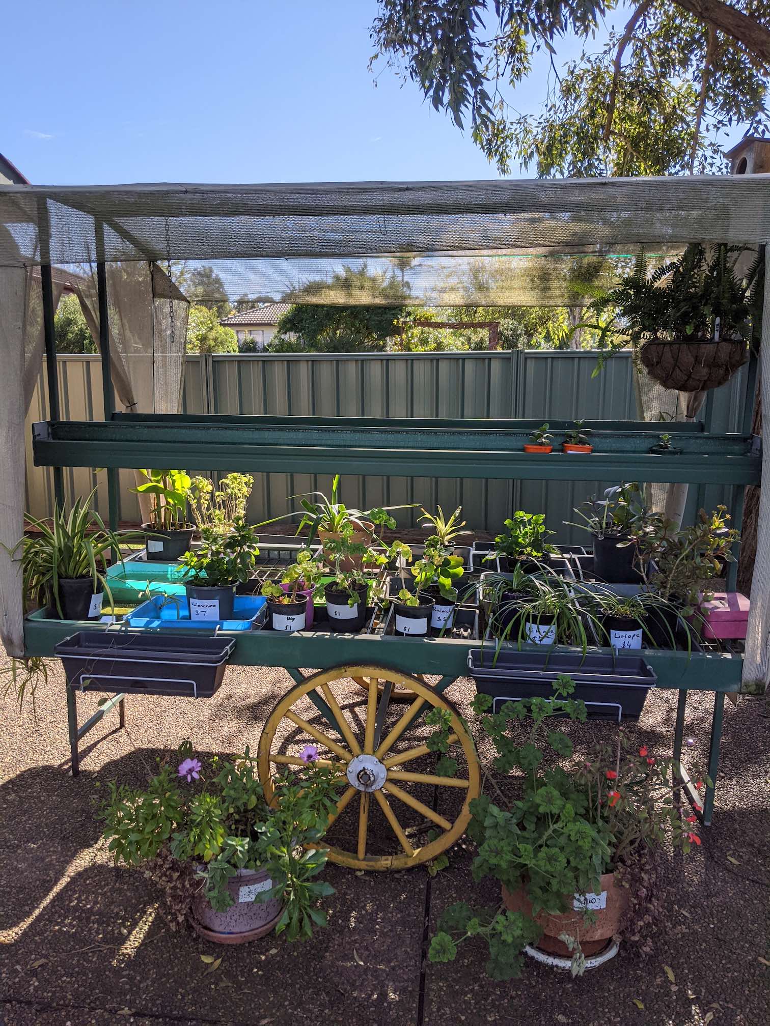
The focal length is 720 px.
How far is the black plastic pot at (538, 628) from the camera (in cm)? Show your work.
Opposite edges: (524, 630), (557, 630)
Real span ≈ 10.2 cm
Span in pixels = 557 - 524 = 33 px
Distance = focal length * real span / span in pixels = 720 * 10.2 / 33 = 222.5 cm
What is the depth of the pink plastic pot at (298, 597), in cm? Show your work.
Opposite edges: (284, 583), (309, 629)
Real span ≈ 17.5 cm
Span in pixels = sqrt((309 - 284)^2 + (629 - 583)^2) = 52 px
Distance = focal length * real span / span in pixels = 720 * 17.5 / 52 = 242.3 cm
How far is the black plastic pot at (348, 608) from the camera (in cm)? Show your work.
Opposite edges: (356, 583), (356, 633)
Real span ≈ 16.3 cm
Span in pixels = 633 - 583 = 50 px
Distance = focal length * real span / span in pixels = 720 * 16.3 / 50 = 234.7 cm
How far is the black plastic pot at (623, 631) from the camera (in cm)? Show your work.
Opposite edges: (604, 627), (642, 627)
Real span ≈ 11.8 cm
Span in pixels = 642 - 604 = 38 px
Distance = focal length * real span / span in pixels = 720 * 11.8 / 38 = 223.6 cm
